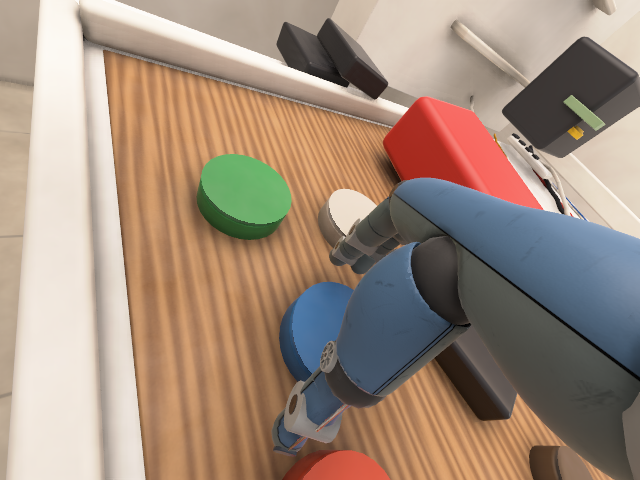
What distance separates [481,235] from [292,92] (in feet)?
1.848

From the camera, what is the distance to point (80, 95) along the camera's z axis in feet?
0.952

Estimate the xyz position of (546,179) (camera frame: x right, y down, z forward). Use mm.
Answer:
(1164, -311, 1376)

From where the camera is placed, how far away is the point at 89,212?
0.235 meters

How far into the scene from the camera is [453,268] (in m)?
0.103

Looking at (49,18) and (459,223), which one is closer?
(459,223)

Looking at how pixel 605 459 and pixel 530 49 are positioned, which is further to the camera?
pixel 530 49

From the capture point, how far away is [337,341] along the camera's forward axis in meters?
0.146

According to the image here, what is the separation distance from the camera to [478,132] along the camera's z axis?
1.757 feet

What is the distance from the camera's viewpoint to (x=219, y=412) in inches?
8.62

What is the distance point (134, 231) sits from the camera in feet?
0.867

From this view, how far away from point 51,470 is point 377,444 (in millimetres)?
249

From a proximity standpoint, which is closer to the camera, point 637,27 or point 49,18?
point 49,18

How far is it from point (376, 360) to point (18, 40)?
160.4 cm

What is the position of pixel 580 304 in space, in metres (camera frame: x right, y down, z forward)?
(0.061, 0.015, 0.062)

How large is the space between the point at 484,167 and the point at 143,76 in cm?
55.7

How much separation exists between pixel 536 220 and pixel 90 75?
494mm

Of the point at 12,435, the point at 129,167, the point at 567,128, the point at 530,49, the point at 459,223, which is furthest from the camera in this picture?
the point at 530,49

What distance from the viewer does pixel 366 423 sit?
0.893 feet

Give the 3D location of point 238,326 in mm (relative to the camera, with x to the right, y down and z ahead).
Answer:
(-80, 85, 263)

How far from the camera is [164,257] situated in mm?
265

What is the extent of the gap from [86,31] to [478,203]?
530 mm

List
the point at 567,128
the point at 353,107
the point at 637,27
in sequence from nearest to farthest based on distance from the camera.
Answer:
the point at 353,107 < the point at 567,128 < the point at 637,27
